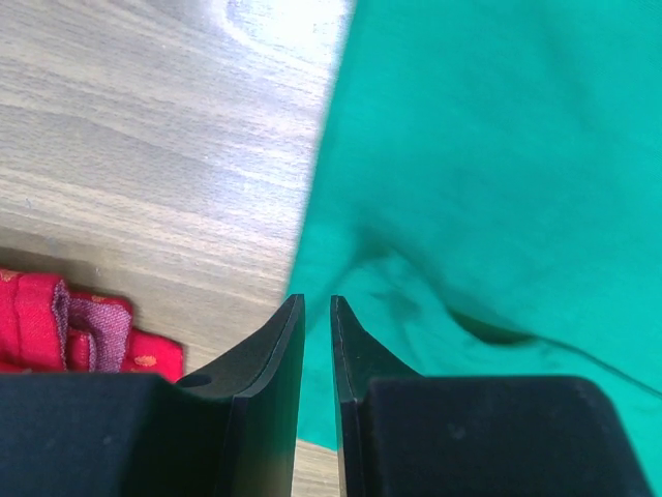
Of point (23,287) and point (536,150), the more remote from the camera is point (23,287).
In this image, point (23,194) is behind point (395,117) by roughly 3.7 cm.
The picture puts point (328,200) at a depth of 18.6 cm.
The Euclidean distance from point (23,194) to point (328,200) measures 15.7 cm.
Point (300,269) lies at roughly 20.4 cm from the camera.
